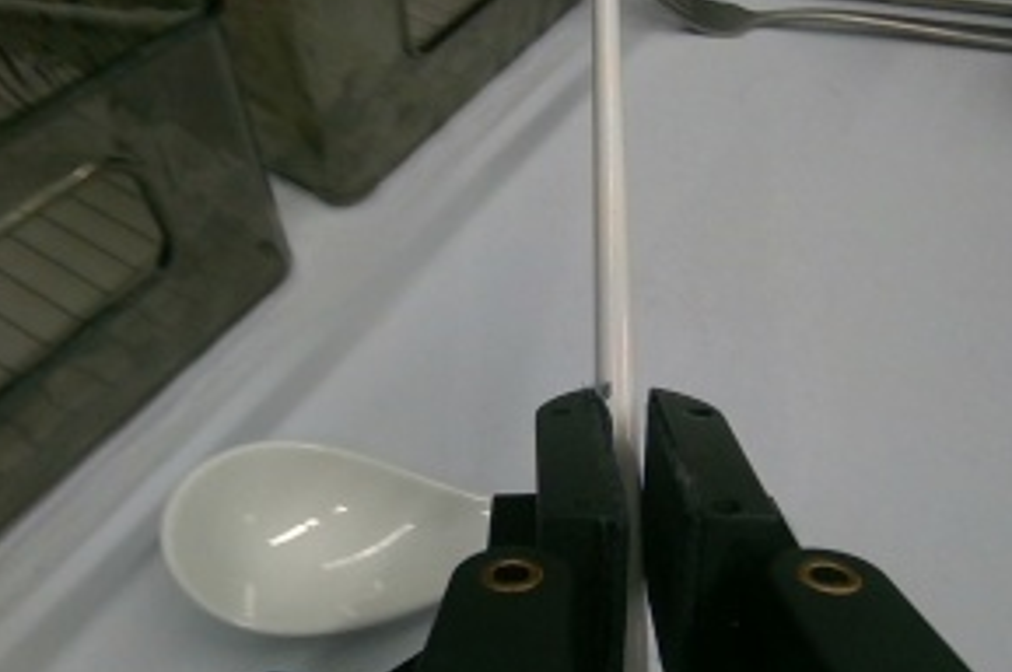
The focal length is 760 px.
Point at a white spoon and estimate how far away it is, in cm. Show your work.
Position in the image: (316, 540)
Edges: (306, 636), (337, 449)
Apparent size = √((337 - 306)² + (636 - 449)²) = 190 px
Real size ≈ 4.2 cm
Distance = focal length × real size / apparent size = 760 × 4.2 / 190 = 16.8 cm
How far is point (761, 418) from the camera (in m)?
0.201
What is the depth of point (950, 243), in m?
0.239
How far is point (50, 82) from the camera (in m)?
0.223
